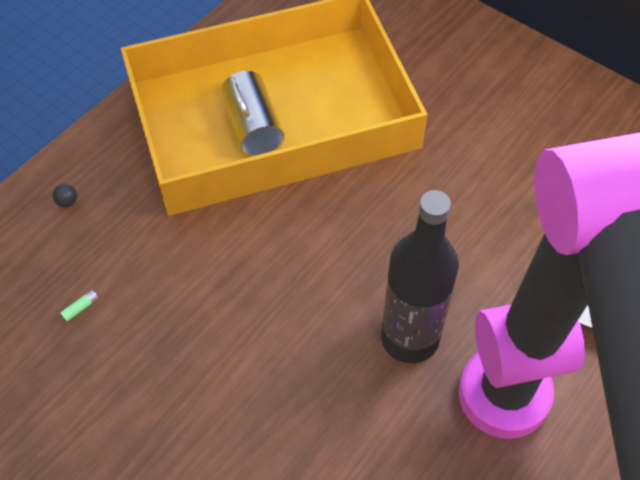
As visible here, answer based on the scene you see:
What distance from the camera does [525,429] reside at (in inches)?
41.06

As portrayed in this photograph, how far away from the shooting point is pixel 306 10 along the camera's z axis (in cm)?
135.6

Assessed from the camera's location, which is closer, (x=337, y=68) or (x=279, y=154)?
(x=279, y=154)

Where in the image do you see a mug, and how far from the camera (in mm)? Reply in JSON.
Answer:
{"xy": [252, 113], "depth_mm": 1249}

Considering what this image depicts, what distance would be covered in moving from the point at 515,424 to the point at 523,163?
0.414 meters

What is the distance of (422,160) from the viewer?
128.9cm

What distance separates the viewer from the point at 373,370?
111.4 centimetres

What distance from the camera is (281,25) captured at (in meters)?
1.365

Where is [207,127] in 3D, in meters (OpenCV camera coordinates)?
(-0.167, -0.167, 1.319)

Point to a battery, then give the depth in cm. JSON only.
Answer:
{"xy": [79, 305], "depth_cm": 114.9}

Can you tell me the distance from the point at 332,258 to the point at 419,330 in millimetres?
206

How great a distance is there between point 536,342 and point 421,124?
45.8 cm

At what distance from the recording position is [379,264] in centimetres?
119.6

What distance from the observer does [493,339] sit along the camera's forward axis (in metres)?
0.930

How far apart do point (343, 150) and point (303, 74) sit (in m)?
0.194

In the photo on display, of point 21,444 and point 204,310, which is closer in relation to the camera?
point 21,444

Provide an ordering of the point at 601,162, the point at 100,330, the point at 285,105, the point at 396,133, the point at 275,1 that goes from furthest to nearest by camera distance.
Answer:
the point at 275,1, the point at 285,105, the point at 396,133, the point at 100,330, the point at 601,162

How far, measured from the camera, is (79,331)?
1.144 meters

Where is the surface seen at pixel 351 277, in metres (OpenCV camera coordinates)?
(0.042, 0.050, 1.185)
